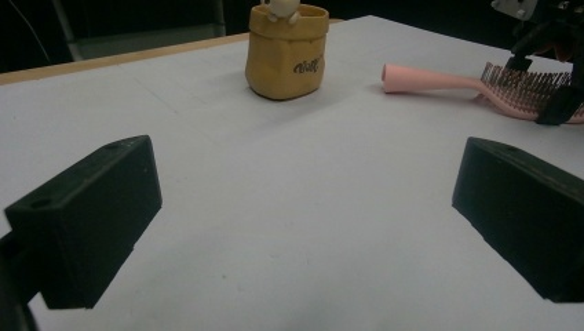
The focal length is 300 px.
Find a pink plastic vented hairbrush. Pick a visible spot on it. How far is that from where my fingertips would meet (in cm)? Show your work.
Where the fingertips would meet: at (305, 153), depth ≈ 10.8 cm
Pink plastic vented hairbrush: at (518, 91), depth ≈ 31.1 cm
Ahead = object depth - fingertip depth = 31.1 - 10.8 = 20.3 cm
Right of the fingertips ≈ 23.2 cm
Down from the fingertips ≈ -7.3 cm
Straight-line distance = √(ahead² + right² + down²) = √(20.3² + 23.2² + (-7.3)²) = 31.7 cm
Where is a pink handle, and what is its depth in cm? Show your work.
Position in the image: (404, 79)
Edge pixels: (382, 77), (468, 77)
Size in the image = 468 - 382 = 86 px
Actual size ≈ 9.2 cm
Depth = focal length · actual size / size in the image = 300 · 9.2 / 86 = 32.1 cm
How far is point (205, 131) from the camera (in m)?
0.252
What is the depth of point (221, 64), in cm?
38.0
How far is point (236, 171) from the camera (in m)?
0.213
